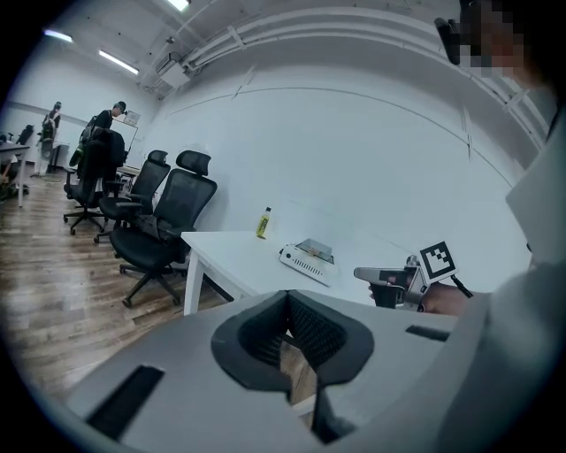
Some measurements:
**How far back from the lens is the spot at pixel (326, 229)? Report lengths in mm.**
Around 879 mm.

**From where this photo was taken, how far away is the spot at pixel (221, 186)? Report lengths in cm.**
Close to 125.7 cm.

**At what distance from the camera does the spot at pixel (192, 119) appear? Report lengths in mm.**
The spot at pixel (192, 119) sits about 1689 mm away.

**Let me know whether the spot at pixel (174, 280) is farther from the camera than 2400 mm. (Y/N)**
N.

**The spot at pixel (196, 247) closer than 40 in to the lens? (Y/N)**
Y.

